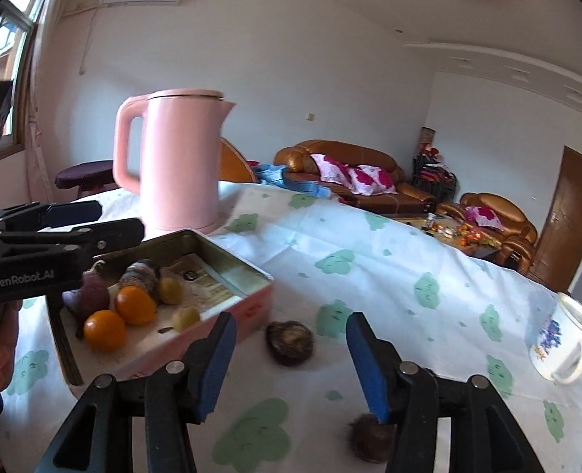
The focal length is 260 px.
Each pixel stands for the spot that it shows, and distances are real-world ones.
A straight line from the spot at (390, 186) to the spot at (270, 88) would be 1.83 meters long.
The spot at (400, 206) is at a depth of 2.69 meters.
The camera is separated from the spot at (360, 193) by 2.56 meters.
